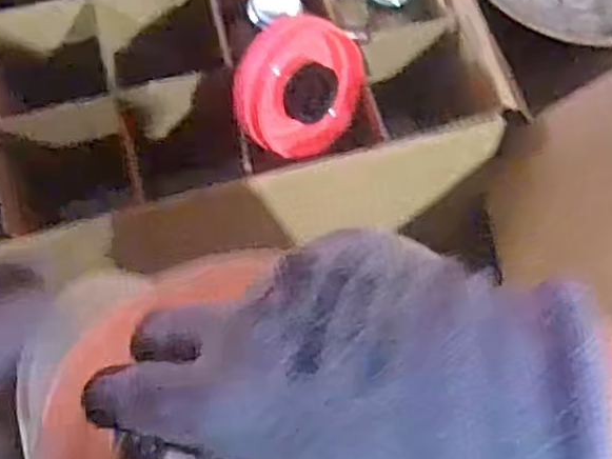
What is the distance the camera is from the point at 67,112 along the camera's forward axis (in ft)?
2.36

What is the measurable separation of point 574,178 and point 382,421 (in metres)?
0.59

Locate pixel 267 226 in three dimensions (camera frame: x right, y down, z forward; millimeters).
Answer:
(-39, -3, 728)

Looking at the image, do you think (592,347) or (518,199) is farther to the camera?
(518,199)

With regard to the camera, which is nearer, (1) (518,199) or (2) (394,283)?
(2) (394,283)

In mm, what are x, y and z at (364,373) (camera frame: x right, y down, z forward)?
(15, 35, 182)

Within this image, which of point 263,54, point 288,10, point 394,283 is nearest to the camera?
point 394,283

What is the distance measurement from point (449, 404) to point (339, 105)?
579mm

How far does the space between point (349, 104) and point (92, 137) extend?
0.853ft

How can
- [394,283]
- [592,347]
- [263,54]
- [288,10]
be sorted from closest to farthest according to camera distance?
[592,347] → [394,283] → [263,54] → [288,10]

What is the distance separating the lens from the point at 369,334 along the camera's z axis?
18.8 centimetres

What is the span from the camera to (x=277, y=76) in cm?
68.6

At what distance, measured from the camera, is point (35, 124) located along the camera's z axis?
70.6cm

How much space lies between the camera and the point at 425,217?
820 mm

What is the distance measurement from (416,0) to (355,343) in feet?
2.21

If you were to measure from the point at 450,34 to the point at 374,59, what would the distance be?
0.281 ft

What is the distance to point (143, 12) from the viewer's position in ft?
2.67

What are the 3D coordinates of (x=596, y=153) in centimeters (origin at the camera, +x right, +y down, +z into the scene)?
(27.6, -7.2, 69.2)

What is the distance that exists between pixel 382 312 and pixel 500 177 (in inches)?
24.38

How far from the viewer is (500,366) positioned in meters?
0.18

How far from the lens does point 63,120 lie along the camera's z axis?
2.348 ft

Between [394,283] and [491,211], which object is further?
[491,211]

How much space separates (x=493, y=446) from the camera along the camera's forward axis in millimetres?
174
